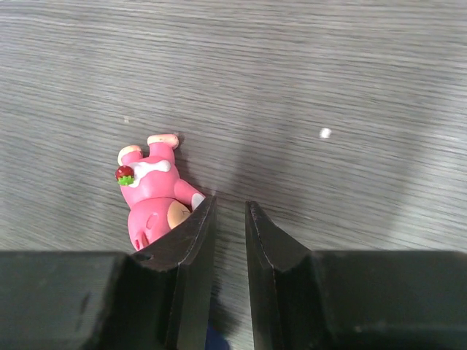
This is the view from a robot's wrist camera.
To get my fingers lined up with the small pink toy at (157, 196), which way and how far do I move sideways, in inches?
Probably 1.4 in to the left.
